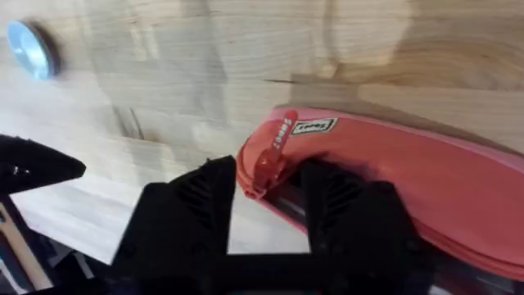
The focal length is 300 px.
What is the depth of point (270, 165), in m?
0.228
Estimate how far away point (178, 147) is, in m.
0.377
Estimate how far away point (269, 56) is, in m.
0.262
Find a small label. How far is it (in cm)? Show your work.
Pixel: (321, 125)
Edges: (293, 128), (335, 124)
Size in the image = sqrt((335 - 293)^2 + (128 - 124)^2) = 42 px
True size ≈ 3.4 cm
Distance = focal length * true size / size in the image = 300 * 3.4 / 42 = 24.3 cm
